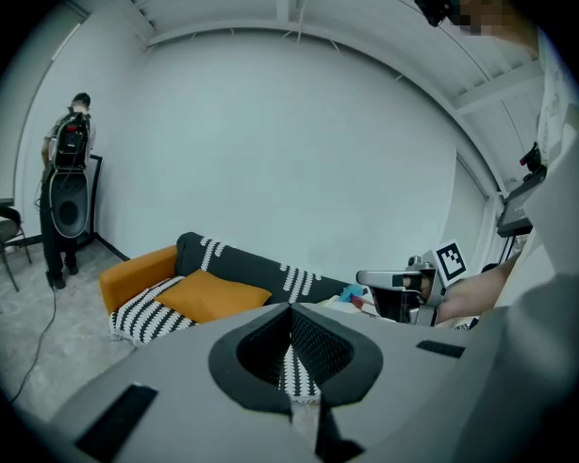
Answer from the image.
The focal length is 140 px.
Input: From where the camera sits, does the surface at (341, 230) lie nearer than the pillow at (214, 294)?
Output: No.
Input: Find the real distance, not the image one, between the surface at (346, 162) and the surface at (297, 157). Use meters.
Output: 0.378 m.
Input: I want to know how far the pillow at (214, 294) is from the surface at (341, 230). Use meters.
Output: 0.945 m.
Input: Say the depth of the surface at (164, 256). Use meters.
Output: 0.734 m.
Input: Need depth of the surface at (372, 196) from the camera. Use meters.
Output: 1.031 m.
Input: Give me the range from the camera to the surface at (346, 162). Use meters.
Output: 0.991 m.
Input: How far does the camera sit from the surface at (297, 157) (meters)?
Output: 0.968 m.
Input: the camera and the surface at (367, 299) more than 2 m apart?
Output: No.
